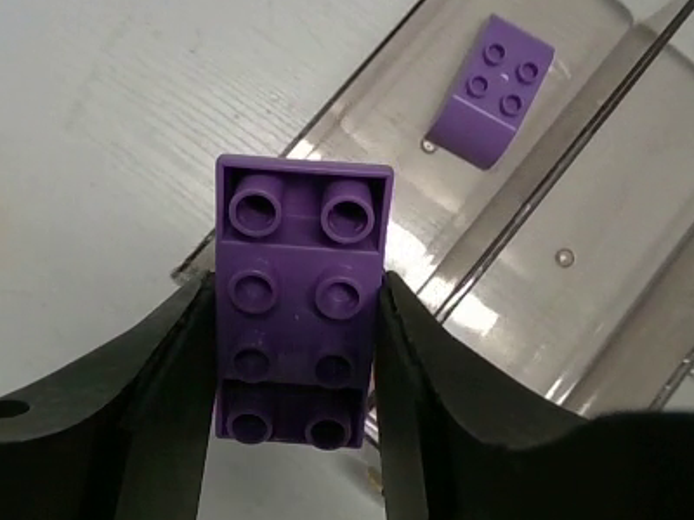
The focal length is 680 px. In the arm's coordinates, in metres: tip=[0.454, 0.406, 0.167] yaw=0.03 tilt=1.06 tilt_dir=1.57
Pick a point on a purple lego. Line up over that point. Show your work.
Purple lego: at (497, 82)
Where the gripper would land: (297, 288)
Gap right in the image ≈ 0.085 m
Gap up in the image ≈ 0.094 m
Image right, in the arm's axes = (cos(yaw), sin(yaw)) = (cos(0.03), sin(0.03)) = (1.000, 0.030)
Image up, in the arm's axes = (-sin(yaw), cos(yaw)) = (-0.030, 1.000)
Move = gap right · image right + gap up · image up = 0.085 · (1.000, 0.030) + 0.094 · (-0.030, 1.000) = (0.082, 0.097) m
Target = tip + move = (0.454, 0.406) + (0.082, 0.097) = (0.536, 0.503) m
Distance to move = √(0.082² + 0.097²) = 0.127 m
Lined up to begin with (within 0.02 m)? 0.127 ≥ 0.02, so no
